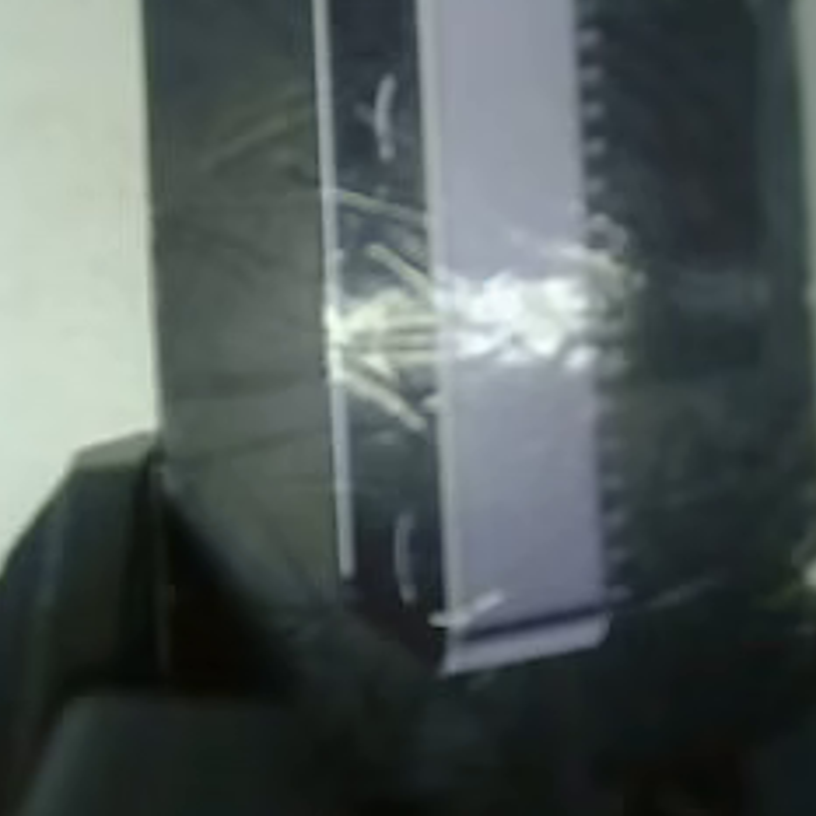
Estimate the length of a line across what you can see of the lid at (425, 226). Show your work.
Physical size ≈ 5.5 cm
Edge pixels: (157, 236), (804, 213)
Apparent size = √((804 - 157)² + (236 - 213)²) = 647 px
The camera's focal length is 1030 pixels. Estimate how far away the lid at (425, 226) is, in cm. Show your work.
Distance from the camera = focal length × physical size / apparent size = 1030 × 5.5 / 647 = 8.8 cm
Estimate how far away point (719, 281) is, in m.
0.084
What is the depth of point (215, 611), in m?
0.088
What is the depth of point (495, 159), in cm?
8.6
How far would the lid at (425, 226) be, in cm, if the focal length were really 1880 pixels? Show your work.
Distance from the camera = focal length × physical size / apparent size = 1880 × 5.5 / 647 = 16.0 cm
